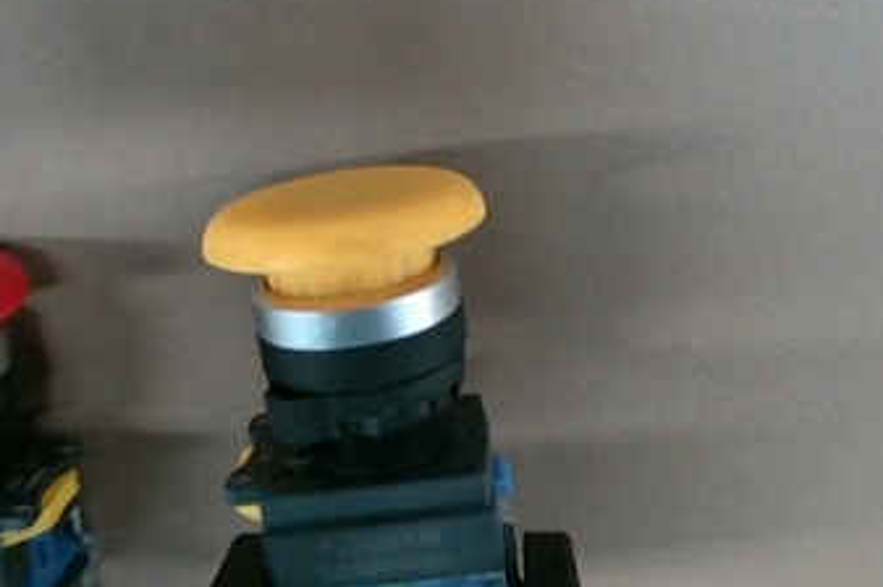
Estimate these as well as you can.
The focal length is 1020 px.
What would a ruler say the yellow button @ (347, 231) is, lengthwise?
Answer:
1.6 inches
